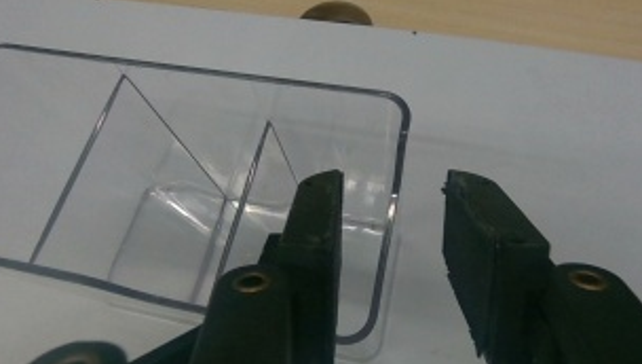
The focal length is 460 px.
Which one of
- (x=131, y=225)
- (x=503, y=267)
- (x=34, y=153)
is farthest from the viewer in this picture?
(x=34, y=153)

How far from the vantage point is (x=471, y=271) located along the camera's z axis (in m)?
0.080

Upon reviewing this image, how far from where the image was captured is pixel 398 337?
187 mm

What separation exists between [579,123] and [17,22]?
0.334 m

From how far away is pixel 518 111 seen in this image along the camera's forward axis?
222 millimetres

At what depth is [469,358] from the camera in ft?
0.591

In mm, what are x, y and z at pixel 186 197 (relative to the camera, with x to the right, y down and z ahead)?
(-65, 8, 229)

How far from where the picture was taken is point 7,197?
245mm

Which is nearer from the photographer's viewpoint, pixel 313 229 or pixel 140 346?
pixel 313 229

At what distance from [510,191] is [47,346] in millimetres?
217

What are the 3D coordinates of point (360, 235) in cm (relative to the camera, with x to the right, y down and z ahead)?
(1.8, 2.4, 20.9)

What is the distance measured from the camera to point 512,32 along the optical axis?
26.6 cm

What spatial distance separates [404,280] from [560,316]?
0.449ft

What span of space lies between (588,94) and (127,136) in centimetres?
23.8

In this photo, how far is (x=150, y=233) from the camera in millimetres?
224

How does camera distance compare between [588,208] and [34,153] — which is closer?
[588,208]

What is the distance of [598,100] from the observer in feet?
0.714

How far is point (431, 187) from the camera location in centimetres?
21.3

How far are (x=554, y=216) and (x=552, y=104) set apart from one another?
59mm

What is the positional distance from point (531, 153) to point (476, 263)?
6.12 inches

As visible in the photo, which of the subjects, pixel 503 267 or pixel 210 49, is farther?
pixel 210 49

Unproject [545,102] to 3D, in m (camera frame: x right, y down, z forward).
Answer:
(0.113, -0.040, 0.222)

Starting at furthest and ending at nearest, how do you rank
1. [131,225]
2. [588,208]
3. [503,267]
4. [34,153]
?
[34,153] > [131,225] > [588,208] > [503,267]
